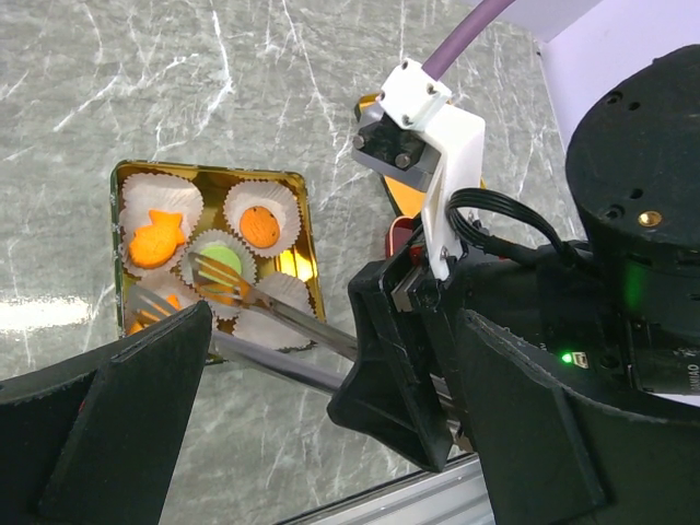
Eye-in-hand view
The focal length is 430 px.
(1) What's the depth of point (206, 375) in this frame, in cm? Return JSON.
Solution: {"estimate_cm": 38.2}
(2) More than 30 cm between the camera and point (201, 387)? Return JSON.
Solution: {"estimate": true}
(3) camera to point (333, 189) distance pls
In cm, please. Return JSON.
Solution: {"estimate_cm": 50.3}
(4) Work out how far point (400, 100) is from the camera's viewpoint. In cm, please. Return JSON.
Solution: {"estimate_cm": 15.6}
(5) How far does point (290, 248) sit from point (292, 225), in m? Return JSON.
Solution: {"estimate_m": 0.024}
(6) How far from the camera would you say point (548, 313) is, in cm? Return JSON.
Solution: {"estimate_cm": 15.8}
